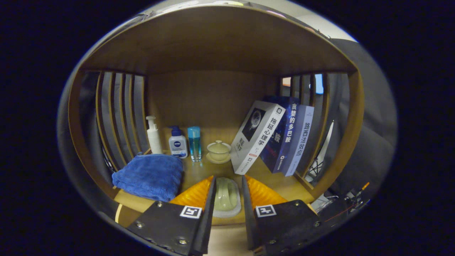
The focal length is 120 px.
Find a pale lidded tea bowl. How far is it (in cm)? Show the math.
Location: (219, 150)
Opposite edges: (207, 152), (229, 152)
Apparent span = 229 - 207 = 22 px
Physical span ≈ 7.1 cm
Depth = focal length × physical span / apparent span = 120 × 7.1 / 22 = 38.7 cm
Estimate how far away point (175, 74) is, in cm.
34.5
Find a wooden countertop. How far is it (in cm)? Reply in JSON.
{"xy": [273, 181], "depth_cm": 30.0}
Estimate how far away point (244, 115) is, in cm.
44.4
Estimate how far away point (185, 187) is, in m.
0.26
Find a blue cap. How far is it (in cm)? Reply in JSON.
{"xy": [176, 131], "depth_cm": 36.1}
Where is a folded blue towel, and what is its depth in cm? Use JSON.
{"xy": [151, 176], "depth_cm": 20.8}
